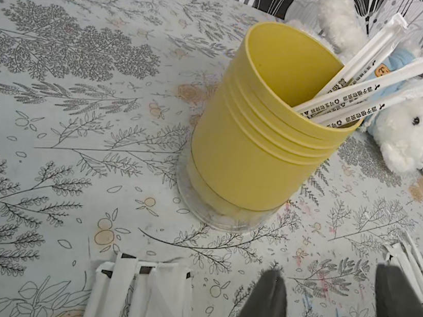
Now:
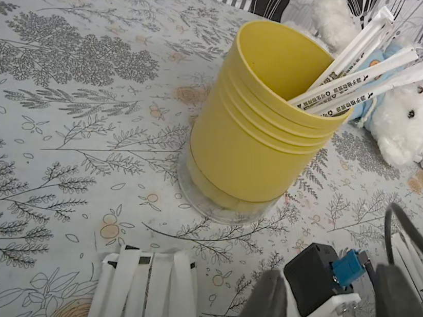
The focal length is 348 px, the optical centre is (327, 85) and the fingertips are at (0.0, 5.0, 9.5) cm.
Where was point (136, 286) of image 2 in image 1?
[134, 299]
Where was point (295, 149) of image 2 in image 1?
[301, 160]
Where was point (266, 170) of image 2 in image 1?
[270, 179]
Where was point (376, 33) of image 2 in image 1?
[388, 40]
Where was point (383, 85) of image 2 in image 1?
[395, 97]
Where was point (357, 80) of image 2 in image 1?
[368, 89]
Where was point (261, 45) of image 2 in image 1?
[269, 48]
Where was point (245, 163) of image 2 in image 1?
[248, 172]
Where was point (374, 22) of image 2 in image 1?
[385, 28]
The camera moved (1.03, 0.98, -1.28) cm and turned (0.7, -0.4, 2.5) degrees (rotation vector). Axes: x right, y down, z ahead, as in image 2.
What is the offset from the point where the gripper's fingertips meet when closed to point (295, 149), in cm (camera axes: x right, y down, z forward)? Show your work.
In image 1: (301, 160)
Lens distortion: small
Corrected for the turn = (301, 160) rotated by (-0.7, 0.4, -2.5) degrees = (307, 165)
Parallax in y = 165 − 149 = 16 px
Pixels from centre = 165 − 85 = 80 px
Depth = (focal length × move down − pixels from centre × move ahead) / parallax = (348 × 0.98 − 80 × (-1.28)) / 16 = (341.04 − (-102.4)) / 16 = 443.44 / 16 = 27.7 cm
Right of the camera ≈ -2.5 cm
Down from the camera ≈ 4.8 cm
From the fingertips = (right, down, depth) − fingertips = (-2.5, 4.8, 27.7) − (0.0, 5.0, 9.5) = (-2.5, -0.2, 18.2) cm
Between the fingers? no
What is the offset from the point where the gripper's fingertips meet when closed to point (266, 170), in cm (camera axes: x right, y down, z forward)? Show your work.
In image 1: (270, 179)
Lens distortion: small
Corrected for the turn = (270, 179) rotated by (-0.7, 0.4, -2.5) degrees = (277, 186)
Parallax in y = 186 − 170 = 16 px
Pixels from centre = 186 − 85 = 101 px
Depth = (focal length × move down − pixels from centre × move ahead) / parallax = (348 × 0.98 − 101 × (-1.28)) / 16 = (341.04 − (-129.28)) / 16 = 470.32 / 16 = 29.4 cm
Right of the camera ≈ -5.2 cm
Down from the camera ≈ 6.7 cm
From the fingertips = (right, down, depth) − fingertips = (-5.2, 6.7, 29.4) − (0.0, 5.0, 9.5) = (-5.2, 1.7, 19.9) cm
Between the fingers? no
